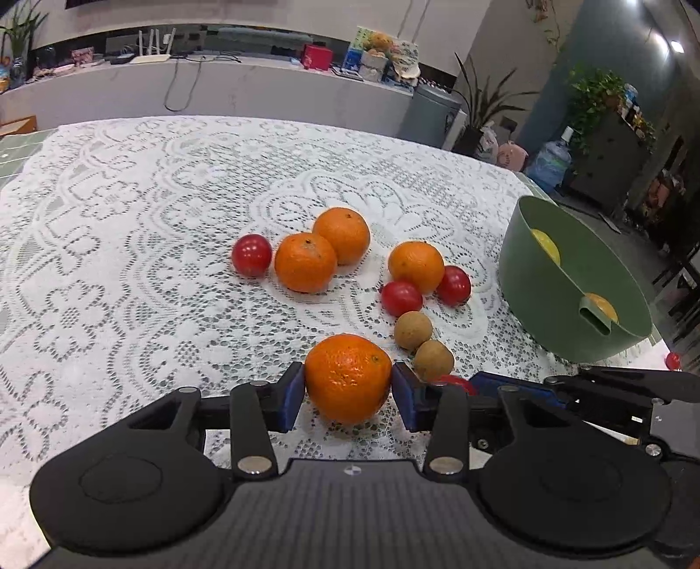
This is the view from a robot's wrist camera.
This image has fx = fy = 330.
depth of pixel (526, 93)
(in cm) 177.4
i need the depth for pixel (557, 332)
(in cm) 23.8
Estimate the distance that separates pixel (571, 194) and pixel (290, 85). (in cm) 255.4
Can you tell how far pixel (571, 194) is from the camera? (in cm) 241.2
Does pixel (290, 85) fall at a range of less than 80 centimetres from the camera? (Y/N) N
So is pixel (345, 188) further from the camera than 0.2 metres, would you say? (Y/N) Y
